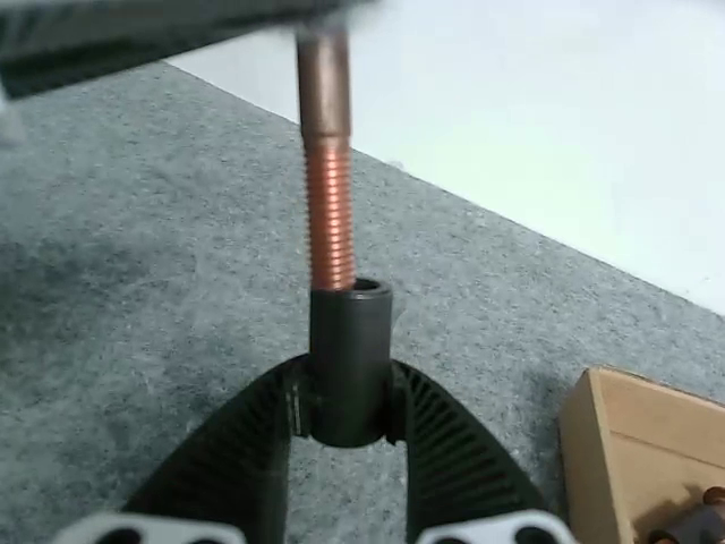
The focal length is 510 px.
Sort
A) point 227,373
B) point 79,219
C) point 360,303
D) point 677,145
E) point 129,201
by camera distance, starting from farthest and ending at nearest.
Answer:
point 677,145 > point 129,201 > point 79,219 > point 227,373 > point 360,303

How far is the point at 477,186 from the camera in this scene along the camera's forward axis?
460mm

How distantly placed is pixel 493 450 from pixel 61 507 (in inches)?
6.79

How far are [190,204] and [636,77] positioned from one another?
0.33 m

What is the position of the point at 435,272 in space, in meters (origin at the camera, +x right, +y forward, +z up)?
(0.042, 0.365, 0.000)

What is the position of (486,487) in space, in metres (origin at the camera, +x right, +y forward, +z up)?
(0.018, 0.084, -0.035)

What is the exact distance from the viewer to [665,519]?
24.6 cm

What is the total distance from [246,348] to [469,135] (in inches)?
11.00

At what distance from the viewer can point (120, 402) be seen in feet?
0.73

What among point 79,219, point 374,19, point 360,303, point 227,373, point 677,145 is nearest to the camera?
point 360,303

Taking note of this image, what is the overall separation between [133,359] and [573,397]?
0.724 feet

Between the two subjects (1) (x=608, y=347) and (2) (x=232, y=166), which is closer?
(1) (x=608, y=347)

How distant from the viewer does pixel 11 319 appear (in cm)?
24.4

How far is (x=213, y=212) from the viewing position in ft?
1.16

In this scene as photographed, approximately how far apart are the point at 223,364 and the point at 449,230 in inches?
8.88

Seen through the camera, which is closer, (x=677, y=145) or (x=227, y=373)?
(x=227, y=373)

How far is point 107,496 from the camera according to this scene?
0.19 meters

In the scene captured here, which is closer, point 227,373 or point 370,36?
point 227,373

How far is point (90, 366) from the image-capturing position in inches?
9.21

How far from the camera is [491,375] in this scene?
0.970ft

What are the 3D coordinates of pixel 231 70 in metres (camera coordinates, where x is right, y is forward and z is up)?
(-0.144, 0.512, 0.202)

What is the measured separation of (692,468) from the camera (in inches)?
10.88

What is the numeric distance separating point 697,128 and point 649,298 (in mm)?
132
